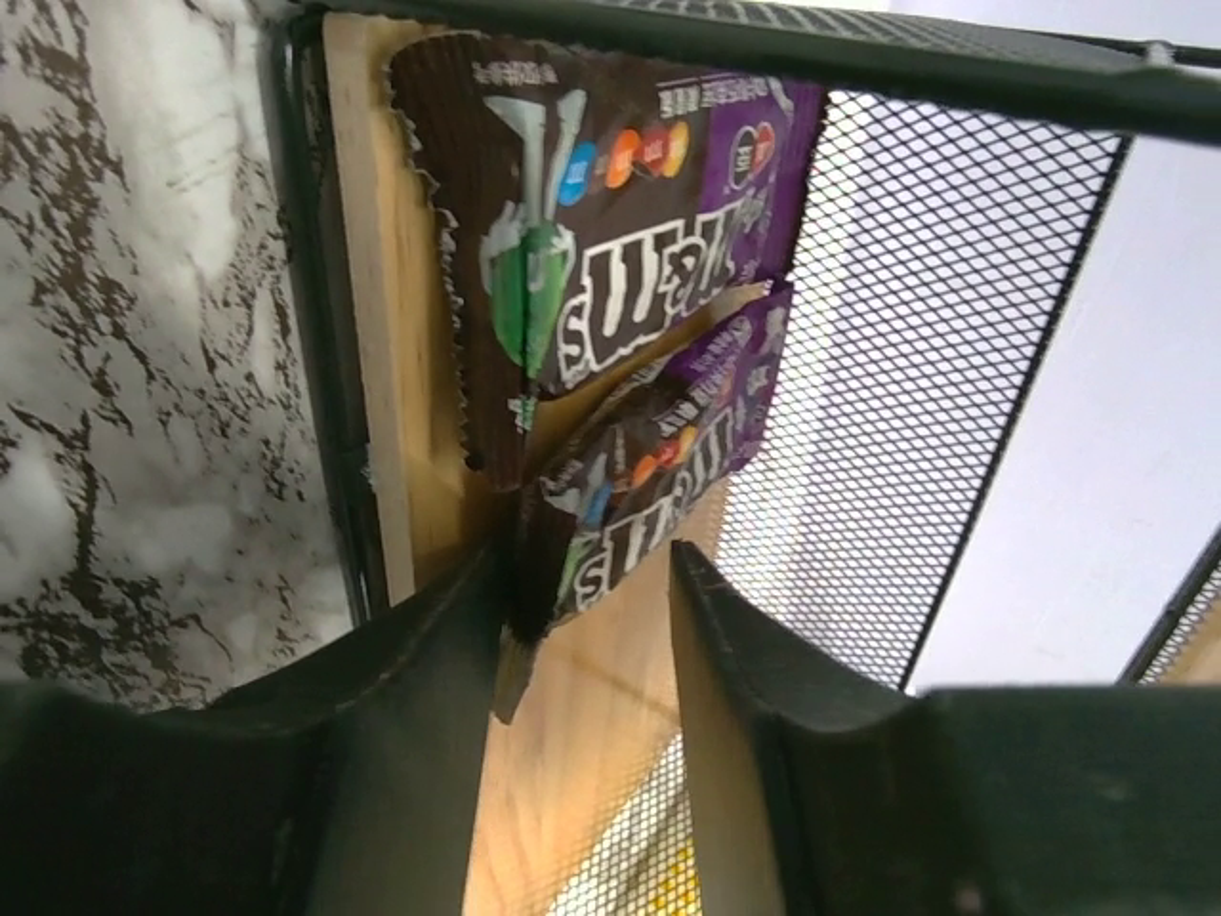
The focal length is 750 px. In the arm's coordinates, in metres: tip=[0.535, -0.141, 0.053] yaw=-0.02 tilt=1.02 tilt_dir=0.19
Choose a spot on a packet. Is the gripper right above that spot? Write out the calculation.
Packet: at (607, 189)
Spot straight below the gripper: (581, 560)
Offset right in the picture ≈ 0.015 m
Offset up in the picture ≈ 0.069 m
Picture right, in the arm's axes = (cos(yaw), sin(yaw)) = (cos(-0.02), sin(-0.02)) = (1.000, -0.020)
Picture up, in the arm's axes = (-sin(yaw), cos(yaw)) = (0.020, 1.000)
Move = offset right · picture right + offset up · picture up = 0.015 · (1.000, -0.020) + 0.069 · (0.020, 1.000) = (0.016, 0.069) m
New position = tip + move = (0.535, -0.141) + (0.016, 0.069) = (0.551, -0.072) m
Length of the move = √(0.016² + 0.069²) = 0.071 m
Lined up (within 0.02 m)? 0.071 ≥ 0.02, so no
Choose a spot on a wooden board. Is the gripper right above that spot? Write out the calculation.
Wooden board: at (596, 720)
Spot straight below the gripper: (581, 560)
Offset right in the picture ≈ 0.027 m
Offset up in the picture ≈ -0.111 m
Picture right, in the arm's axes = (cos(yaw), sin(yaw)) = (cos(-0.02), sin(-0.02)) = (1.000, -0.020)
Picture up, in the arm's axes = (-sin(yaw), cos(yaw)) = (0.020, 1.000)
Move = offset right · picture right + offset up · picture up = 0.027 · (1.000, -0.020) + (-0.111) · (0.020, 1.000) = (0.025, -0.112) m
New position = tip + move = (0.535, -0.141) + (0.025, -0.112) = (0.560, -0.253) m
Length of the move = √(0.025² + (-0.112)²) = 0.115 m
Lined up (within 0.02 m)? 0.115 ≥ 0.02, so no
